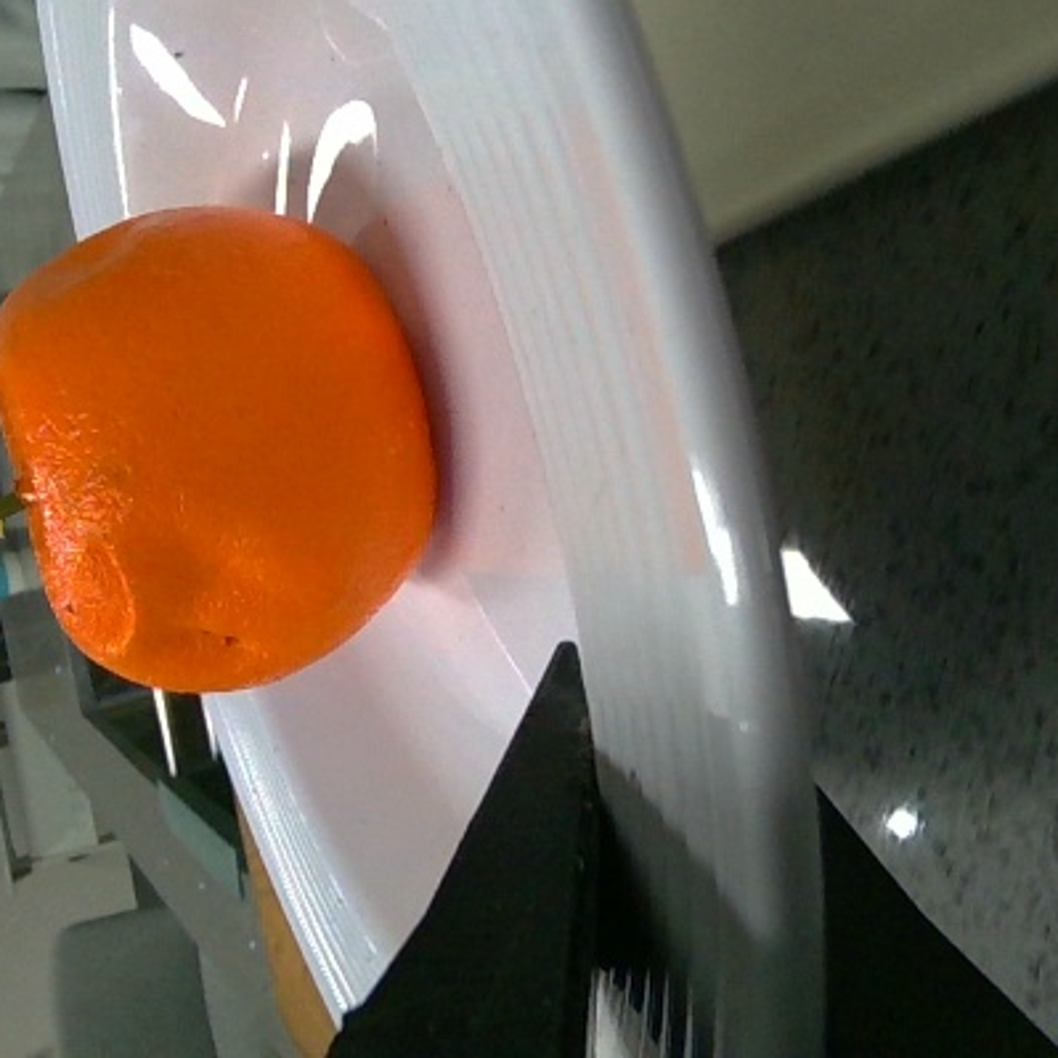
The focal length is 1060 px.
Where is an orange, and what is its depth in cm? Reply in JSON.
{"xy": [210, 409], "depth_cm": 13.3}
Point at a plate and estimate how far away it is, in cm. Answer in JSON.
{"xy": [335, 9], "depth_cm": 14.4}
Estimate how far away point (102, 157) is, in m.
0.207
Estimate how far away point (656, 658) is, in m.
0.067
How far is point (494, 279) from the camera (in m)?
0.072
